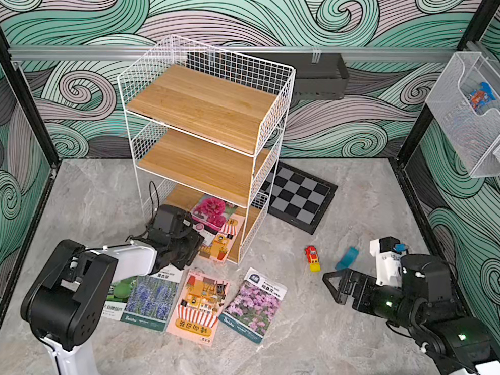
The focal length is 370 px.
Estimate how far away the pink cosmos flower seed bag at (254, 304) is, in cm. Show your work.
Edges: (233, 293), (276, 316)
True span ≈ 11.8 cm
Span in pixels = √((276 - 233)² + (316 - 293)²) = 49 px
Depth = focal length × true span / span in pixels = 370 × 11.8 / 49 = 89.1 cm
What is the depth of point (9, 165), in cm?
102.3
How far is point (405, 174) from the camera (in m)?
1.268
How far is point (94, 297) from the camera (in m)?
0.497
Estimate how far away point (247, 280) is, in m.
0.949
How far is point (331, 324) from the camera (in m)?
0.879
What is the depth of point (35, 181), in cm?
116.7
